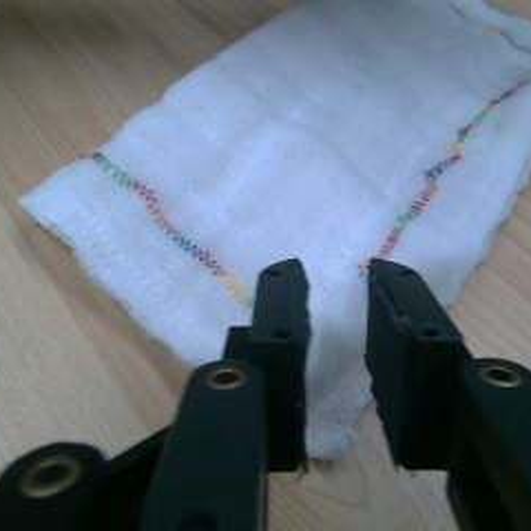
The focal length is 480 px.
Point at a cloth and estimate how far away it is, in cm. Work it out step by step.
Location: (337, 149)
Edges: (200, 68), (473, 268)
Size in pixels = √((473 - 200)² + (268 - 68)²) = 338 px
Real size ≈ 14.2 cm
Depth = focal length · real size / size in pixels = 480 · 14.2 / 338 = 20.2 cm
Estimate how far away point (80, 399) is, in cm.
14.0
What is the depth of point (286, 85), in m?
0.22
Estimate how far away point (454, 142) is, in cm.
21.2
